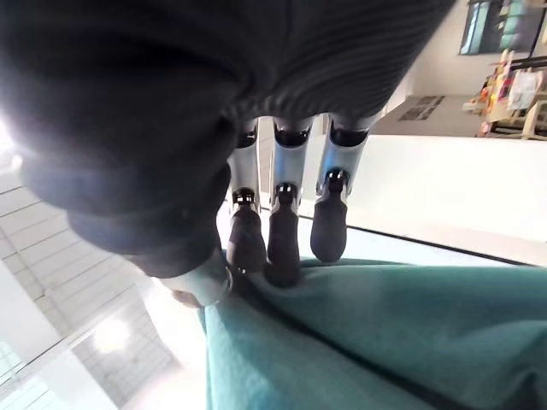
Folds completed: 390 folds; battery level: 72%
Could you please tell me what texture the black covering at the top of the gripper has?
Ribbed, with folds
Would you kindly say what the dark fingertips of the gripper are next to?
The dark fingertips are next to the teal cloth.
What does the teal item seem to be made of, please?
It seems to be made of fabric.
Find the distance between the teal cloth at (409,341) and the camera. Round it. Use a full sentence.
From where the picture was taken, the teal cloth at (409,341) is about 10 centimeters away.
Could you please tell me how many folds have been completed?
390 folds
